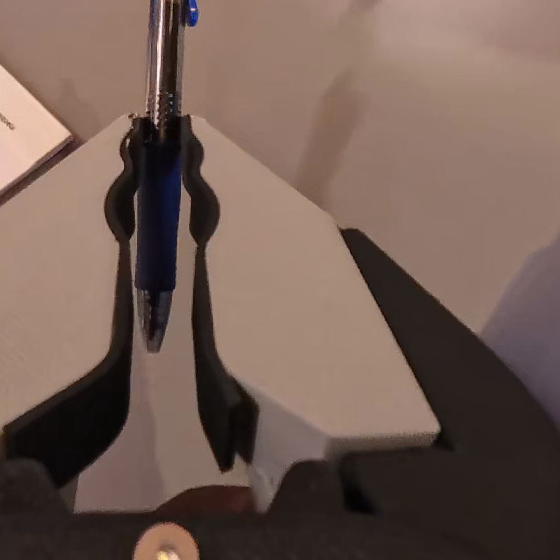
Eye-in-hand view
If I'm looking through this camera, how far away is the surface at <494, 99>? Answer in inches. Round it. 10
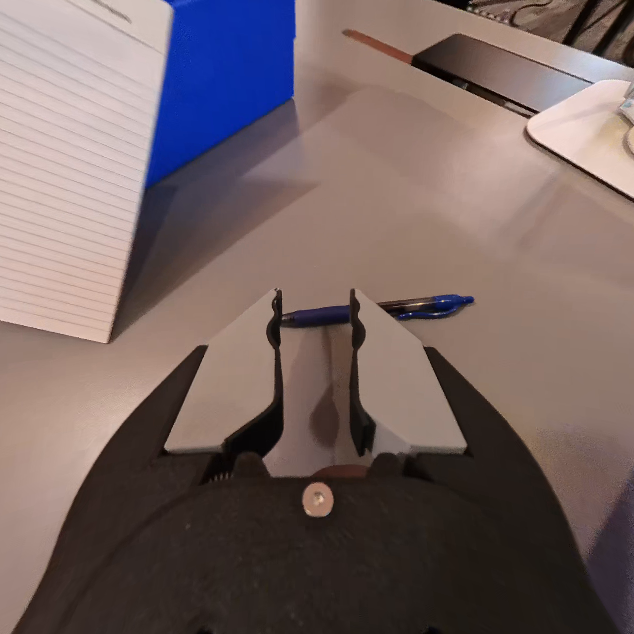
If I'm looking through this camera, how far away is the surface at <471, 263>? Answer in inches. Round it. 8
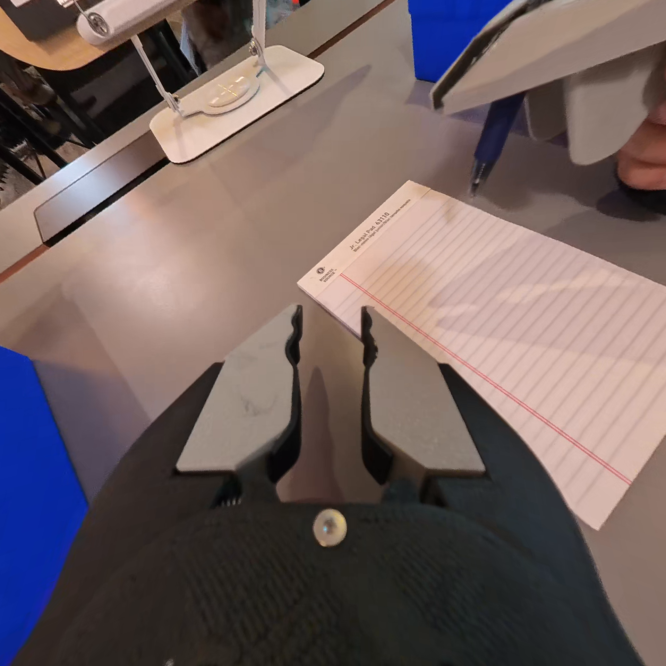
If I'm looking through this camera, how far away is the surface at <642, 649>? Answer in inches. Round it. 4
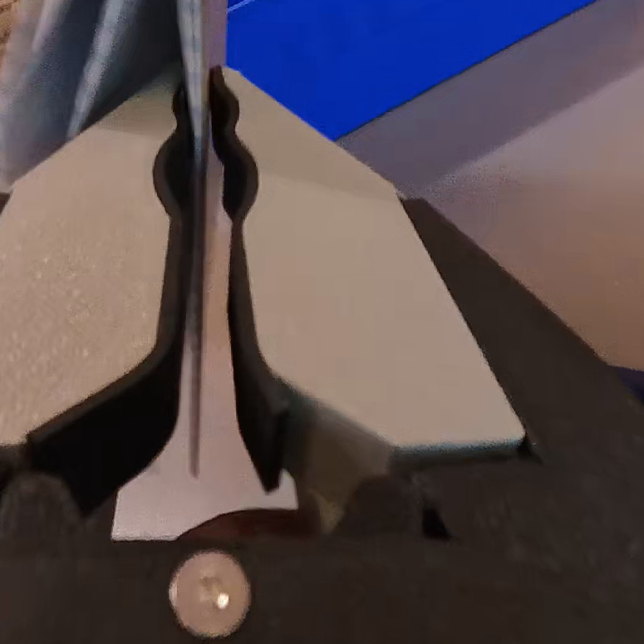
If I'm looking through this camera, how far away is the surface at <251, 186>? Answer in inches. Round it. 4
